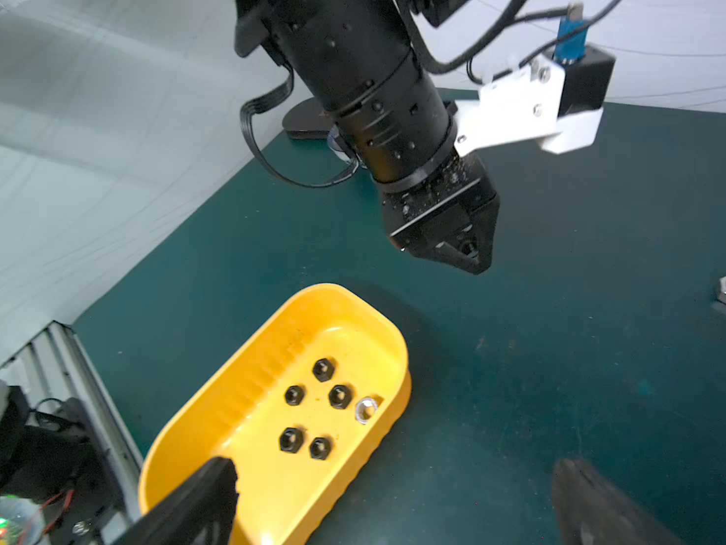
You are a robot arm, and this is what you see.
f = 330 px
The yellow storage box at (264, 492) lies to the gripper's left.
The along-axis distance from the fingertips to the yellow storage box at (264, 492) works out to 5 inches.
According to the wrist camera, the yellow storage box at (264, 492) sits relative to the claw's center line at 8 inches down.
